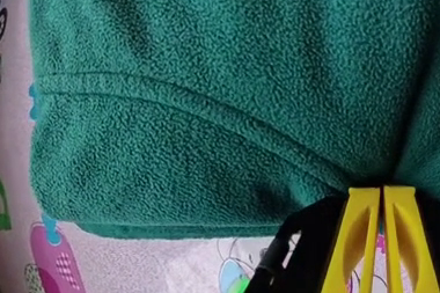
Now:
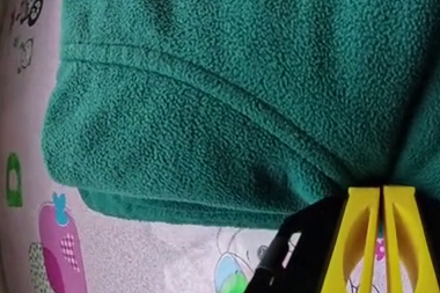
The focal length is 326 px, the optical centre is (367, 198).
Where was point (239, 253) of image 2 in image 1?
[241, 257]
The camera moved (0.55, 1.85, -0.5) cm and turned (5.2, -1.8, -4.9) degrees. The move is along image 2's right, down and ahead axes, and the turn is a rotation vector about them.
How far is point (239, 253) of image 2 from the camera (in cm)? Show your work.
Same point in image 1: (241, 257)
Lens distortion: too large to triangulate
Depth: about 25.0 cm
